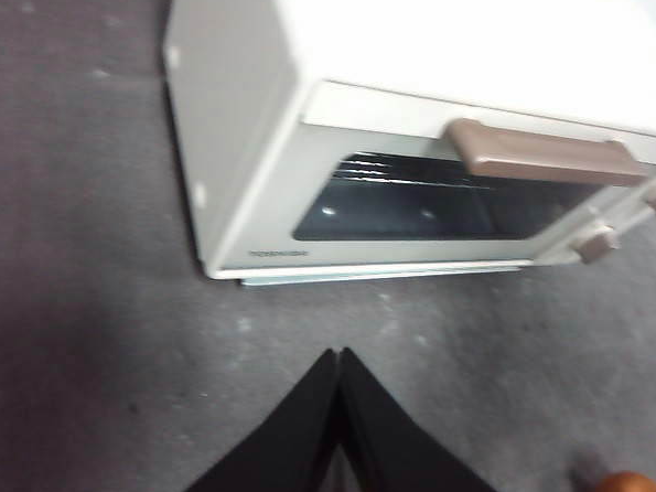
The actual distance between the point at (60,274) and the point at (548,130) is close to 299 mm.
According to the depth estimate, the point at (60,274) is 317 mm from the camera.
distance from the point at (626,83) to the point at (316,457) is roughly 321 mm
